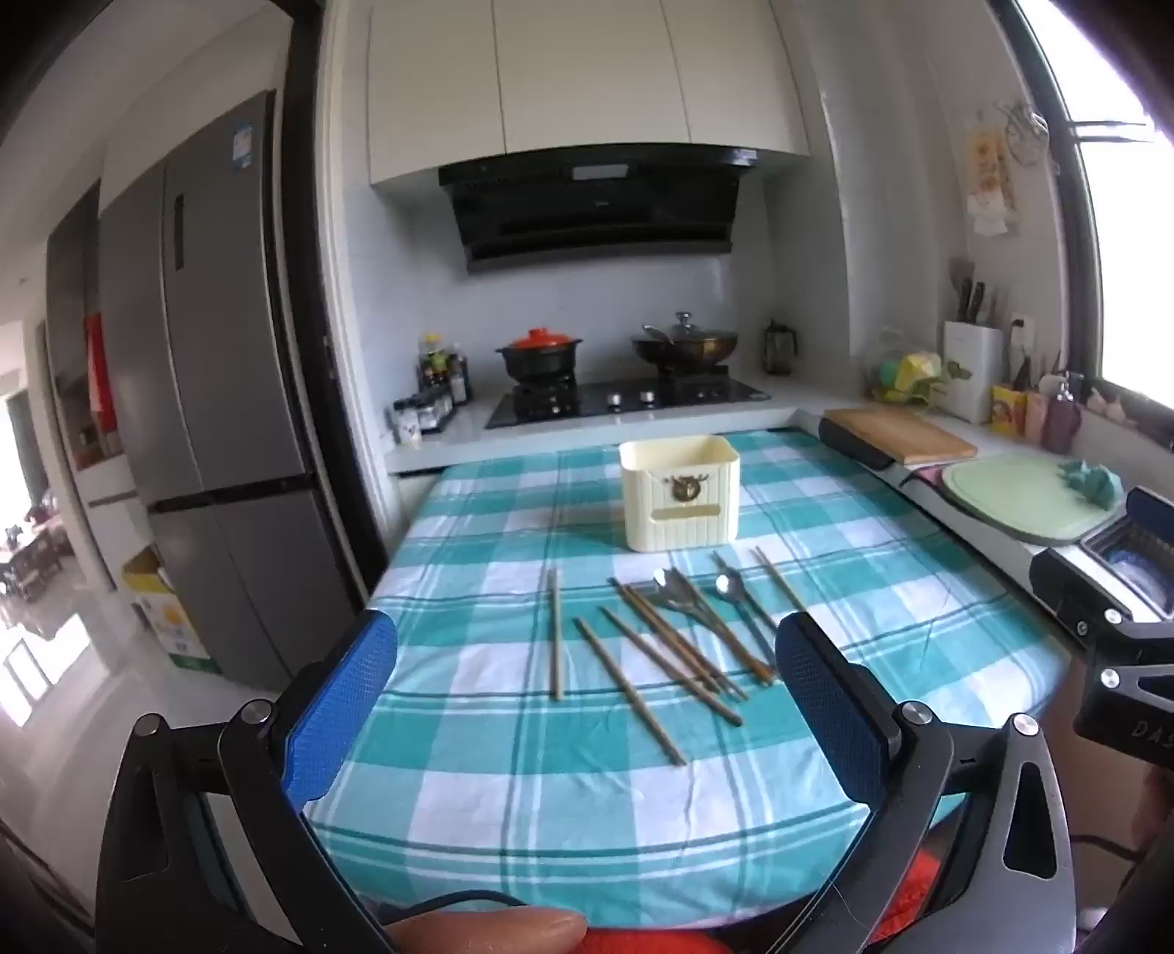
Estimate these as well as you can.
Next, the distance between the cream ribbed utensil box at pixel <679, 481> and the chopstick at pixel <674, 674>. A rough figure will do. roughly 10 inches
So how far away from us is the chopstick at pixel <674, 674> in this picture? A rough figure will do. roughly 17 inches
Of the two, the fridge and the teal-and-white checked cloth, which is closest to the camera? the teal-and-white checked cloth
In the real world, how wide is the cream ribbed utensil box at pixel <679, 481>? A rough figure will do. roughly 6 inches
